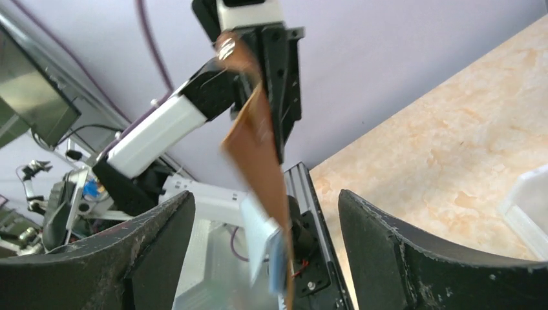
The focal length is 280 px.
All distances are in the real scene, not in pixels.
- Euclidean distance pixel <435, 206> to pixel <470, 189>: 6.2 centimeters
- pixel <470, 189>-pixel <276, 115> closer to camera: pixel <276, 115>
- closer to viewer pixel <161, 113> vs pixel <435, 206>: pixel <161, 113>
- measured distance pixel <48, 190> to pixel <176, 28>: 345.8 centimeters
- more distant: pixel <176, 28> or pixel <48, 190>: pixel <48, 190>
